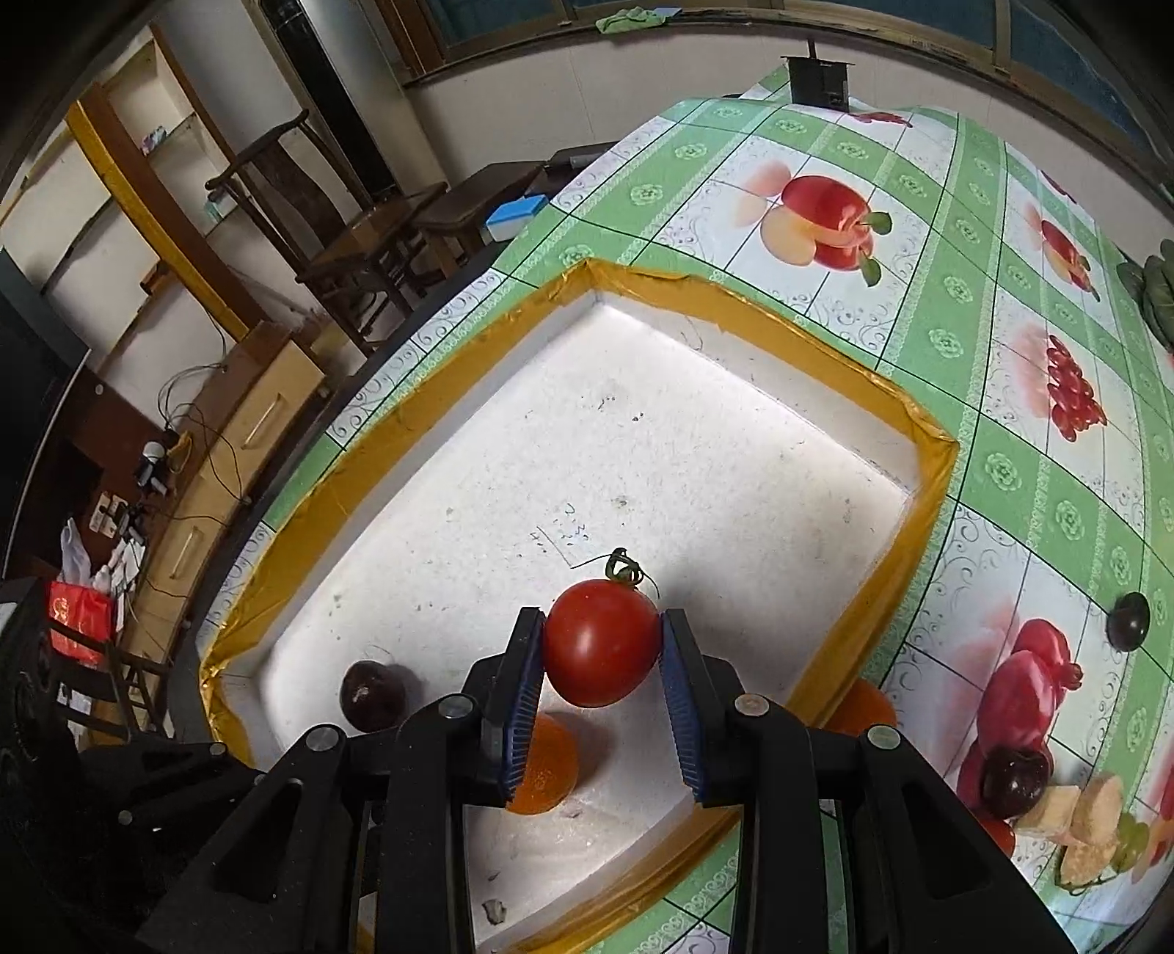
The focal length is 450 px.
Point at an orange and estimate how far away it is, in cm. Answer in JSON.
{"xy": [547, 767], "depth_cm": 11.8}
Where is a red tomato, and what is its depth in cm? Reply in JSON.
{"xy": [602, 643], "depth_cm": 10.3}
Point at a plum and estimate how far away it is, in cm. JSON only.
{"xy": [373, 694], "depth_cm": 14.6}
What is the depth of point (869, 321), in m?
0.196
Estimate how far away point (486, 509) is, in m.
0.189
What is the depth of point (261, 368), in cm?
116.3
